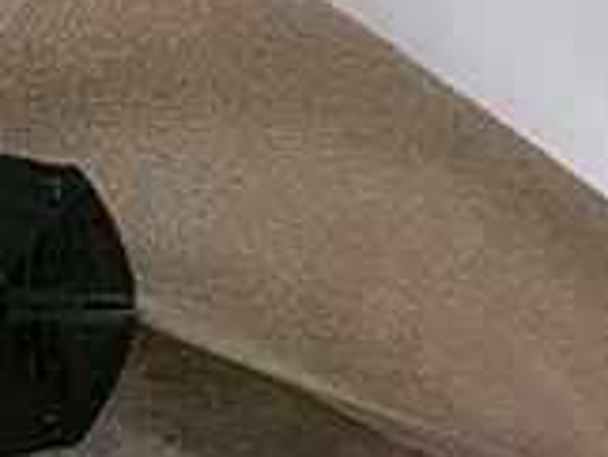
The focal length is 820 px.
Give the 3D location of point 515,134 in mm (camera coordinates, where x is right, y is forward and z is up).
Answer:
(81, 309, 36)

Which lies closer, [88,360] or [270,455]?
[88,360]

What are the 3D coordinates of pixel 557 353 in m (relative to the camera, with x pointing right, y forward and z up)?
(0.093, 0.290, -0.046)

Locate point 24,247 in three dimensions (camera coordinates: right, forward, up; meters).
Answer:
(-0.054, 0.169, -0.004)

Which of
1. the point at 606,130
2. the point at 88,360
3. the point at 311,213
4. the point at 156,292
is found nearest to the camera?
the point at 88,360

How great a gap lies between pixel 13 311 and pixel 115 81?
0.10 meters

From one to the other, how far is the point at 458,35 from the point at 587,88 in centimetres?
7.4

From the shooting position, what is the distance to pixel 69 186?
18.2 cm

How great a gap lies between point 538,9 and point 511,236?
130 millimetres

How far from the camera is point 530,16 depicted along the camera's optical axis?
36.6 centimetres

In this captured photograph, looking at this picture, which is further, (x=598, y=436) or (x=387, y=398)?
(x=598, y=436)

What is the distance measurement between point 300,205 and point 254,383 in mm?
59

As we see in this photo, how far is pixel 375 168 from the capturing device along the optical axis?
0.28m

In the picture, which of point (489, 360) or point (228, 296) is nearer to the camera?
point (228, 296)

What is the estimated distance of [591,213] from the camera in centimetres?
31.5

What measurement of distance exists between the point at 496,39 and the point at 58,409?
0.25 m

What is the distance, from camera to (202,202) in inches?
9.64

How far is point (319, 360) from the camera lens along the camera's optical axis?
242mm

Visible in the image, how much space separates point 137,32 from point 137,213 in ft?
0.18

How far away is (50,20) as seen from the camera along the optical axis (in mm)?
234

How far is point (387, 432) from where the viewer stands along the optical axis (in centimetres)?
24.3

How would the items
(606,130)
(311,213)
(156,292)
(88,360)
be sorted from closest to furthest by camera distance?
(88,360)
(156,292)
(311,213)
(606,130)

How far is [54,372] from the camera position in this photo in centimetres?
17.4
